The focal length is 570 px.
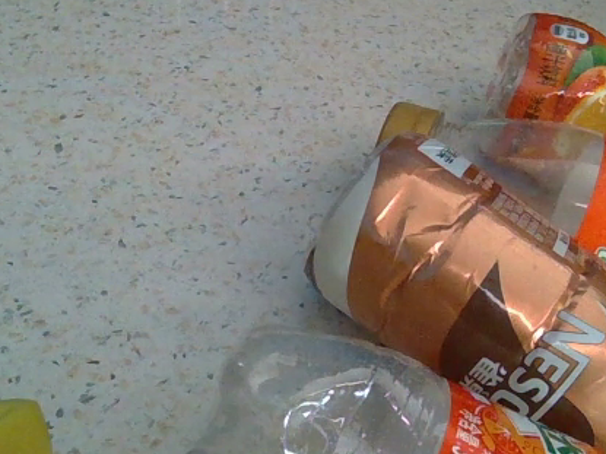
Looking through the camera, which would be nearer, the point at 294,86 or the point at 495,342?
the point at 495,342

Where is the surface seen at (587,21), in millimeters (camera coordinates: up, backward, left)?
(139, -376, -193)

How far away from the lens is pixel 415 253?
0.478 ft

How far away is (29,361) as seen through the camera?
0.170 metres

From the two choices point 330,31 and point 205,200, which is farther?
point 330,31

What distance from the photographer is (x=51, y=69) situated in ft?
0.862

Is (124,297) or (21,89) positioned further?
(21,89)

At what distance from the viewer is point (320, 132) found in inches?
10.22

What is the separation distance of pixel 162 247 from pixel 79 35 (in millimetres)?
142

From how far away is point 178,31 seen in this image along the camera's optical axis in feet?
0.977

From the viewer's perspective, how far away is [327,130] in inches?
10.27

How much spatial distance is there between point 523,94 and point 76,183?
175mm

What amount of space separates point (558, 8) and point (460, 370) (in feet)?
1.079

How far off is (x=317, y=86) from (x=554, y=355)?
0.185 m

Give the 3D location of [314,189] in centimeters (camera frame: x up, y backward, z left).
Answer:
(1.6, -23.5, -0.5)

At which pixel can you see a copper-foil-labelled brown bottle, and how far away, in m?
[479,299], 0.142 m

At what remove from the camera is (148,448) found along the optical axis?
6.24 inches

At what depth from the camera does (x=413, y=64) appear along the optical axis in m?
0.308
